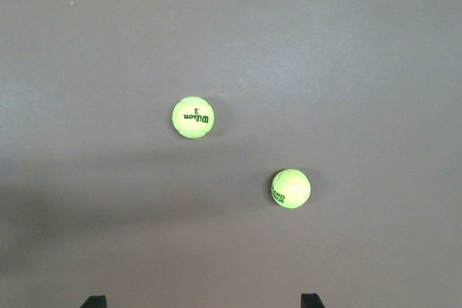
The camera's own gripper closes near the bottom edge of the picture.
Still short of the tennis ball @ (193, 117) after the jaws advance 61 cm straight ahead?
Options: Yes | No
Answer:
No
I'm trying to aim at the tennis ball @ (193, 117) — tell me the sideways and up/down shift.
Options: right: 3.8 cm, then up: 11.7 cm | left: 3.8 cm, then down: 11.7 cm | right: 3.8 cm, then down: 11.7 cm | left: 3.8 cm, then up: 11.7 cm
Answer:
left: 3.8 cm, then up: 11.7 cm
